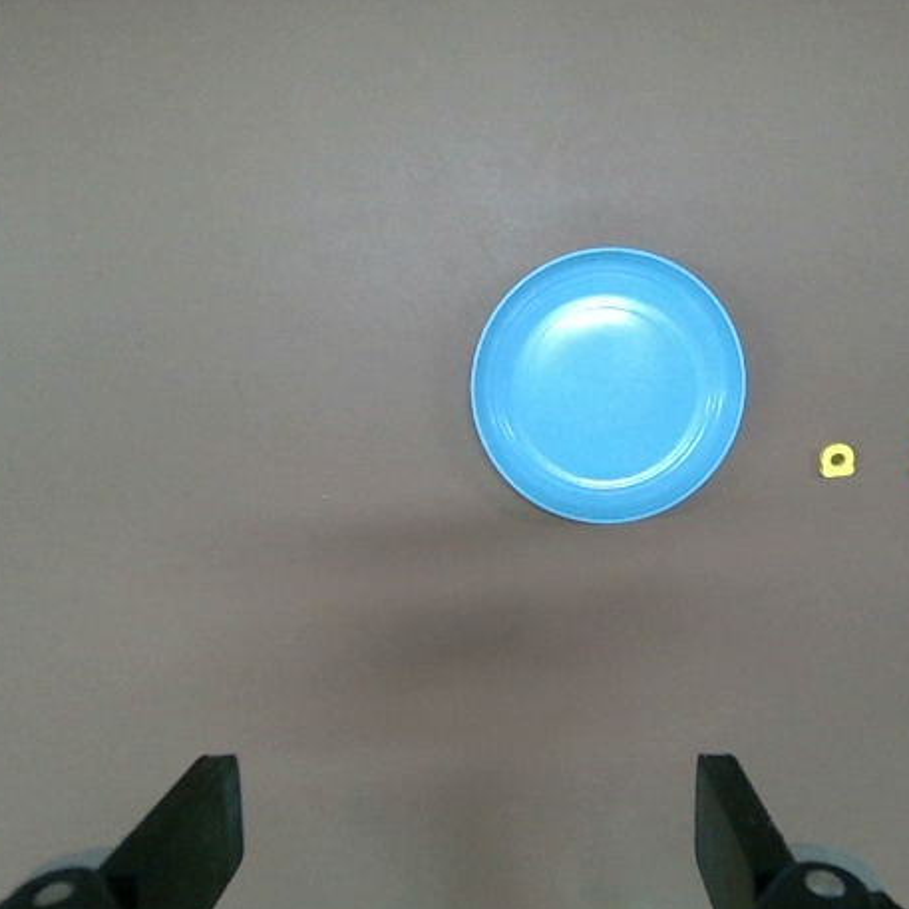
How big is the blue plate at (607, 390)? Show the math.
Physical span ≈ 19.6 cm
Edges: (608, 249), (608, 522)
Span in the image = 522 − 249 = 273 px
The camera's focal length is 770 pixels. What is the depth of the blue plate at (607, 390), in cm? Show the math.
Distance from the camera = focal length × physical span ÷ span in the image = 770 × 19.6 ÷ 273 = 55.3 cm
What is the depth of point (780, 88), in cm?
54.1
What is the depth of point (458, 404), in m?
0.575
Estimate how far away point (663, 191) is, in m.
0.552
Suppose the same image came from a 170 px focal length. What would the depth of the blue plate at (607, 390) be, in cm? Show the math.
Distance from the camera = focal length × physical span ÷ span in the image = 170 × 19.6 ÷ 273 = 12.2 cm
